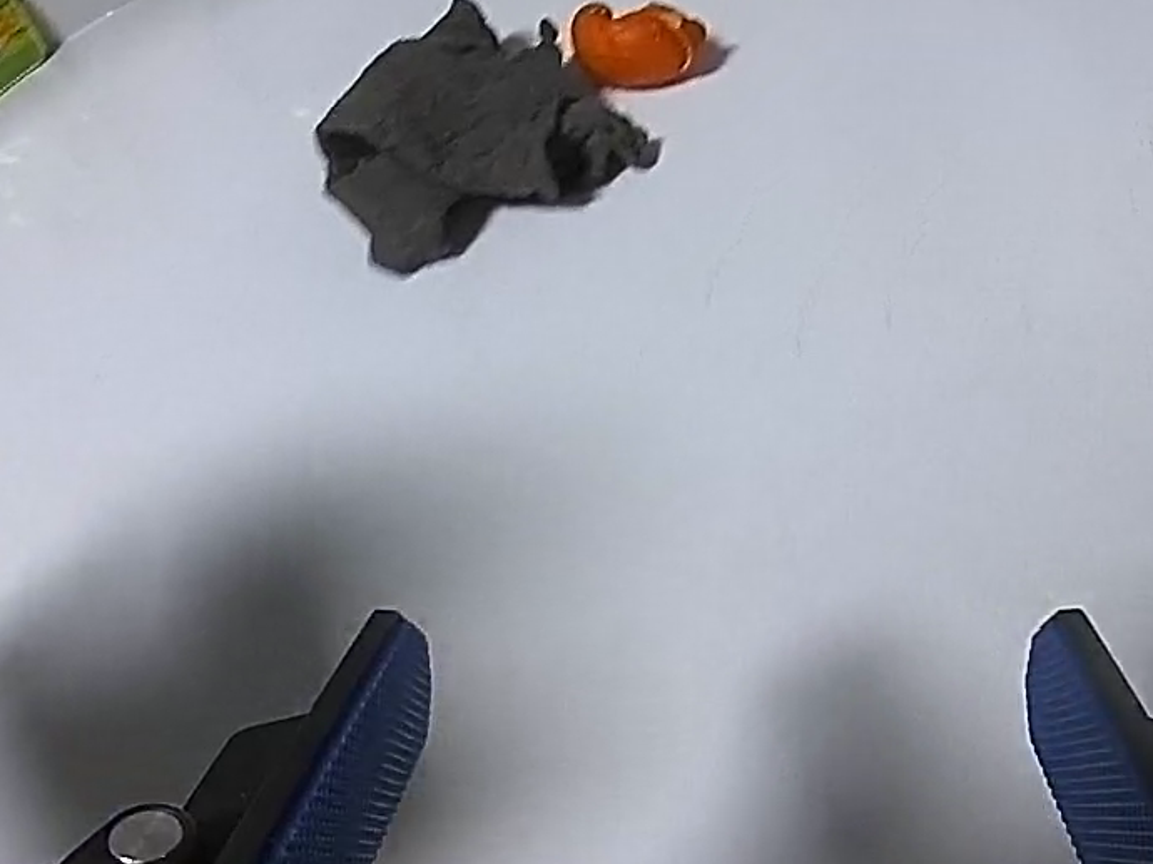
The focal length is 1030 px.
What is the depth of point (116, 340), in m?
0.314
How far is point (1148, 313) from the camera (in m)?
0.236
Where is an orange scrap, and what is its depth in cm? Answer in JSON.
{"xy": [642, 45], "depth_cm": 31.4}
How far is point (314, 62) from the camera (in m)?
0.397
